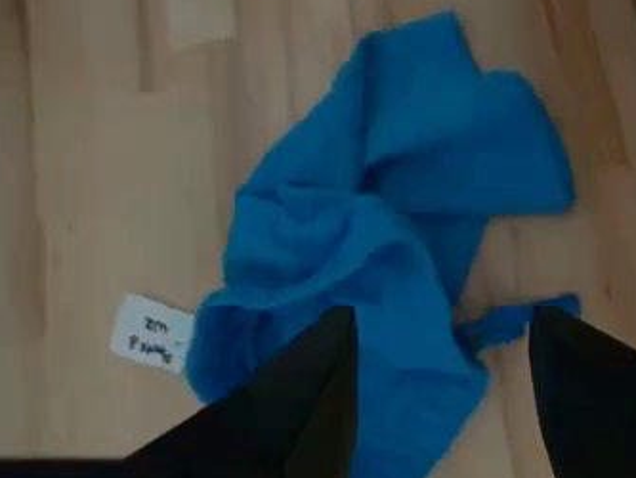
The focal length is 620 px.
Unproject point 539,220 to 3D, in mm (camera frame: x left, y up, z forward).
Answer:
(-123, 10, 332)

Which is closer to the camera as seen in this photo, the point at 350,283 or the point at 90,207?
the point at 350,283

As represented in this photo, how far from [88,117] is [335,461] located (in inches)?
13.83

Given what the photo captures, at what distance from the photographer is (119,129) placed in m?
0.387

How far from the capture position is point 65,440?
1.204ft

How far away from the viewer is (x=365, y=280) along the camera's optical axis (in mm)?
282

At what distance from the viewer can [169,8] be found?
1.286 feet

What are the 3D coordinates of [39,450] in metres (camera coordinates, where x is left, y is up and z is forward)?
(0.157, -0.120, 0.369)

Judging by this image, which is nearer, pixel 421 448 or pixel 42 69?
pixel 421 448

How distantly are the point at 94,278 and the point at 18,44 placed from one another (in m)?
0.162

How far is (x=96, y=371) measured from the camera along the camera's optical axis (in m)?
0.369

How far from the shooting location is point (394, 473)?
1.004 ft

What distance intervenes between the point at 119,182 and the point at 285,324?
14.8cm

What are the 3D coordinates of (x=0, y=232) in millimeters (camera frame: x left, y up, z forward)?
(191, 4, 393)

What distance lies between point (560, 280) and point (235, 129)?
8.12 inches

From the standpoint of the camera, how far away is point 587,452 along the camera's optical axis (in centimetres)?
7.9

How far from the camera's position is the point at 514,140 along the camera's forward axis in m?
0.314

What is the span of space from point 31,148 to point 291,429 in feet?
1.253

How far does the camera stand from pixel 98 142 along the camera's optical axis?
38.9 cm

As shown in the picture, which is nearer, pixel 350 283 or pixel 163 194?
pixel 350 283

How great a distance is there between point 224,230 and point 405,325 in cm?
13.3
